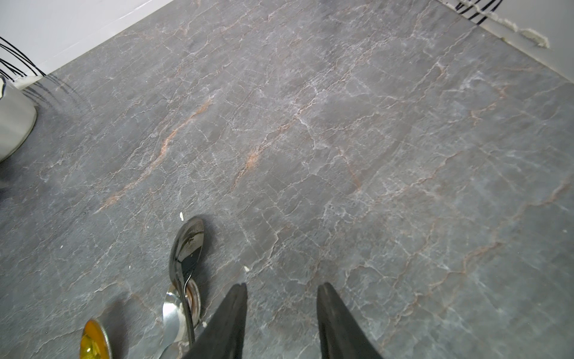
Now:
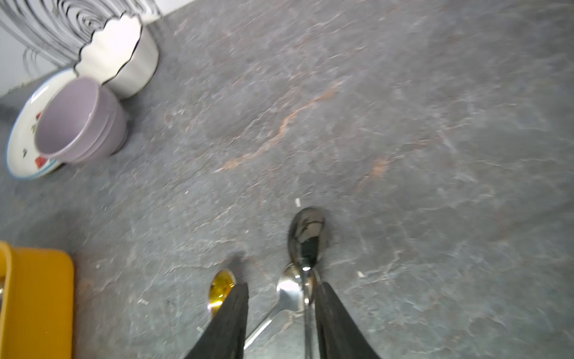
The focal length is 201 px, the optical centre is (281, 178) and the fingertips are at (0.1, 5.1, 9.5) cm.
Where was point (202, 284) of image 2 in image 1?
[76, 352]
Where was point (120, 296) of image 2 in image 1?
out of view
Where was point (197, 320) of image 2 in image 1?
out of view
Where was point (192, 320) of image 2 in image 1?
out of view
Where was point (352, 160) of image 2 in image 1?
[229, 159]
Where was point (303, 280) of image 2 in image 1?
[182, 298]
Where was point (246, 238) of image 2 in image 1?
[129, 275]
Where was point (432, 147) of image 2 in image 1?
[292, 129]
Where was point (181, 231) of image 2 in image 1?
[53, 295]
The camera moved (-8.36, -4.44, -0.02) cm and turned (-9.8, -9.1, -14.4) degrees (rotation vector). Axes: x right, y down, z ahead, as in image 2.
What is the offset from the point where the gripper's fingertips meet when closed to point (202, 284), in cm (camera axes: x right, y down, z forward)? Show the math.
Same point in image 1: (76, 352)
Lens distortion: small
Without the rotation = (76, 352) rotated by (9.8, 9.1, 14.4) degrees = (123, 243)
Shift in x = 123 - 202 = -79 px
Pixels from centre = 123 - 281 = -158 px
Depth = (focal length · move right - pixels from centre · move ahead) / shift = (201 · (-8.36) - (-158) · (-0.02)) / (-79) = (-1680.36 - 3.16) / (-79) = -1683.52 / (-79) = 21.3 cm
Right of the camera ≈ -8.3 cm
Down from the camera ≈ 10.4 cm
Offset = (right, down, depth) - fingertips = (-8.3, 10.4, 21.3) - (0.1, 5.1, 9.5) = (-8.4, 5.3, 11.8) cm
Between the fingers? no
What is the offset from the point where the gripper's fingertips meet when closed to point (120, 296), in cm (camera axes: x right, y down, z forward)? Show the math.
Same point in image 1: out of view, so can't triangulate
Estimated depth ≈ 24.0 cm
Right of the camera ≈ -19.3 cm
Down from the camera ≈ 13.1 cm
Offset = (right, down, depth) - fingertips = (-19.3, 13.1, 24.0) - (0.1, 5.1, 9.5) = (-19.4, 8.0, 14.5) cm
Between the fingers? no
